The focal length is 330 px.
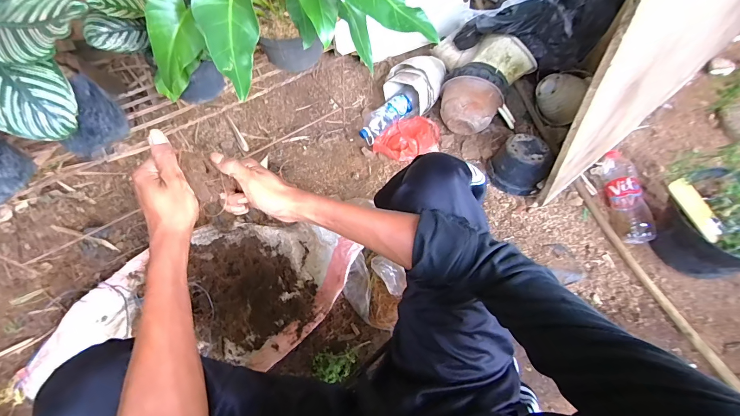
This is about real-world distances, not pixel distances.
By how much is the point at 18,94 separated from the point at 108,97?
0.258 m

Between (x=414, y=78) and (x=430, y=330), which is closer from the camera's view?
(x=430, y=330)

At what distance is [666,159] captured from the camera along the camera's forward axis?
109.6 centimetres

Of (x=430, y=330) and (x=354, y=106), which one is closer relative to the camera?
(x=430, y=330)

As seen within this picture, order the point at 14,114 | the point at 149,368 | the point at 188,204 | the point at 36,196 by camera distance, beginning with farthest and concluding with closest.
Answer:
the point at 36,196, the point at 14,114, the point at 188,204, the point at 149,368

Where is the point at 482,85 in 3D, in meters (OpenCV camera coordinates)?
(0.373, -0.407, 1.089)

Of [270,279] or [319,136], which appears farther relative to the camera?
[319,136]

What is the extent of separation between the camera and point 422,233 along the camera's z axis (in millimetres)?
387

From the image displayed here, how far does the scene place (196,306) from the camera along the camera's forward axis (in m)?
0.833

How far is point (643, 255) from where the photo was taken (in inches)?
37.17

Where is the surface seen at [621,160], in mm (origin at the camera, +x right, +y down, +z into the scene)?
(846, -161, 1104)

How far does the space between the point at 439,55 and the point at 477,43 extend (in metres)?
0.157

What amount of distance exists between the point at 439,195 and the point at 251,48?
0.413 meters

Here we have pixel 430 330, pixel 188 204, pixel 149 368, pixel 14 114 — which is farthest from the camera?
pixel 14 114

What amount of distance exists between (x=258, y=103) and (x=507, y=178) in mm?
976

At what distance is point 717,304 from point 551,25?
0.939 meters

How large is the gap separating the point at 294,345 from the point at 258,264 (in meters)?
0.238

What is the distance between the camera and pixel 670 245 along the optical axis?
87.0 cm

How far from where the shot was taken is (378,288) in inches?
34.03

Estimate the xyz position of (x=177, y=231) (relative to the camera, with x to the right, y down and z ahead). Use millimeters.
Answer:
(-216, 27, 369)

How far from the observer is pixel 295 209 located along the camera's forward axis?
0.421 metres

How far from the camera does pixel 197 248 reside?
3.083 feet

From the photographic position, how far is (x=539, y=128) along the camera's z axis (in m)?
1.246
